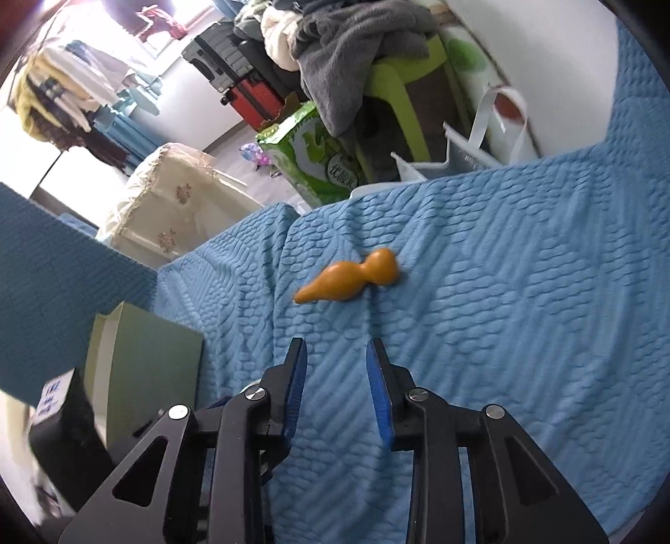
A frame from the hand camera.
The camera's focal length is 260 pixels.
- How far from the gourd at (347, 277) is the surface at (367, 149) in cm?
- Around 57.6 cm.
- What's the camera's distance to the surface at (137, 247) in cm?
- Around 44.8 cm.
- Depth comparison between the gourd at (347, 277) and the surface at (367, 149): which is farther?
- The surface at (367, 149).
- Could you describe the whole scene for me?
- A black gripper with two open jaws is poised over a blue quilted cover, with a small orange-brown, gourd-shaped object lying in front of it. Behind the cover is a cluttered room with hanging clothes, a suitcase, a green chair piled with fabric, and some bags. Bright light comes in at the upper left.
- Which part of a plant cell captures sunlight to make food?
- The chloroplast
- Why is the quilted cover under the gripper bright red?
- It isn't red; it's blue.
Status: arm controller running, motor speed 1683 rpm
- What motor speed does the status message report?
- 1683 rpm
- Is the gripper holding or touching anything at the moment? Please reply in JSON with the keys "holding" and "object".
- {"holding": false, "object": null}
